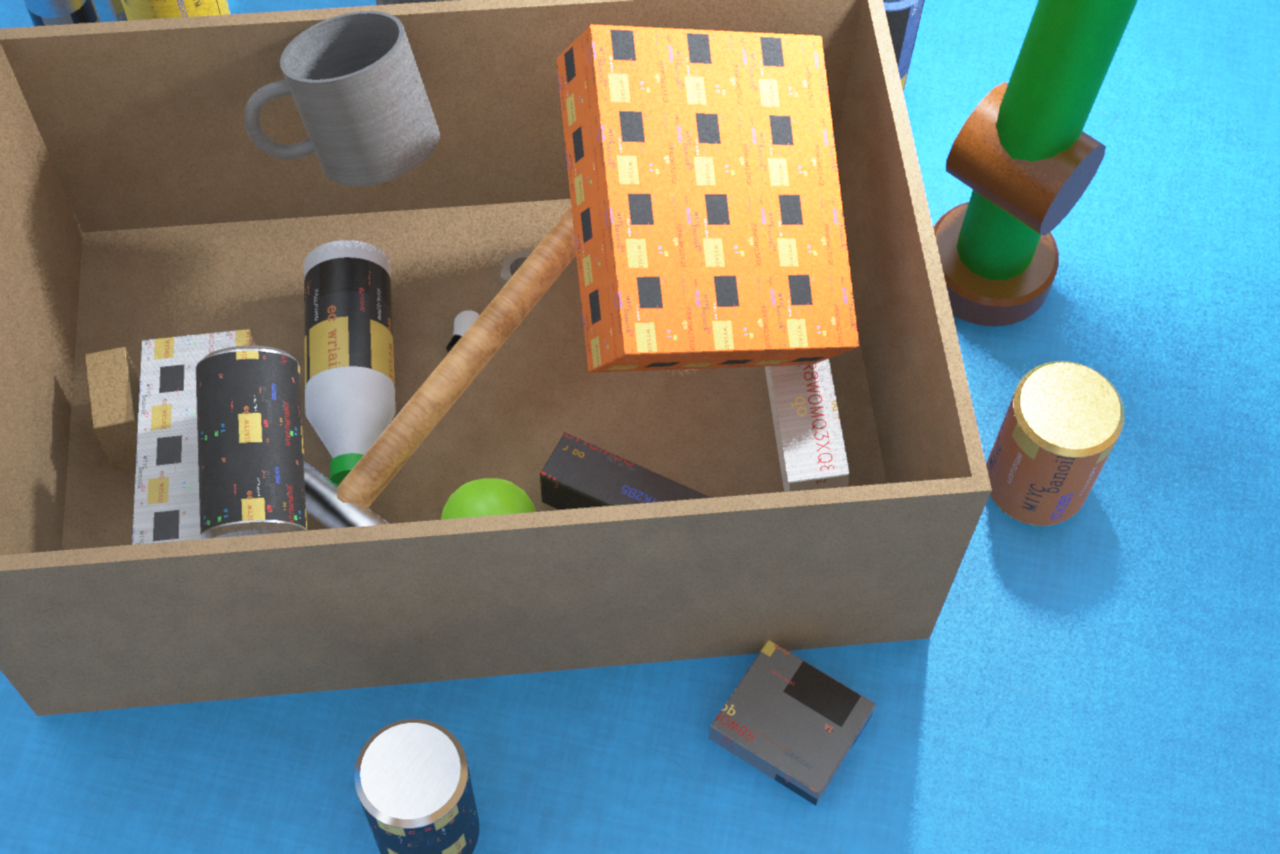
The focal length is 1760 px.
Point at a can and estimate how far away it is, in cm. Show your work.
Position in the image: (250, 443)
Opposite edges: (198, 443), (302, 438)
Apparent size = √((302 - 198)² + (443 - 438)²) = 104 px
Real size ≈ 6.5 cm
Depth = focal length × real size / apparent size = 1760 × 6.5 / 104 = 110.0 cm
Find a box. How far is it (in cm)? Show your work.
Position in the image: (704, 199)
Opposite edges: (689, 30), (724, 367)
Apparent size = √((724 - 689)² + (367 - 30)²) = 339 px
Real size ≈ 21.6 cm
Depth = focal length × real size / apparent size = 1760 × 21.6 / 339 = 112.1 cm
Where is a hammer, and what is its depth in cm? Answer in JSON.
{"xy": [440, 388], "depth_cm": 120.1}
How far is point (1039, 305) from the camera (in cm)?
132.7
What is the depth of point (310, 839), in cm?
112.7
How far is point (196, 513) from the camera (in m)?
1.155
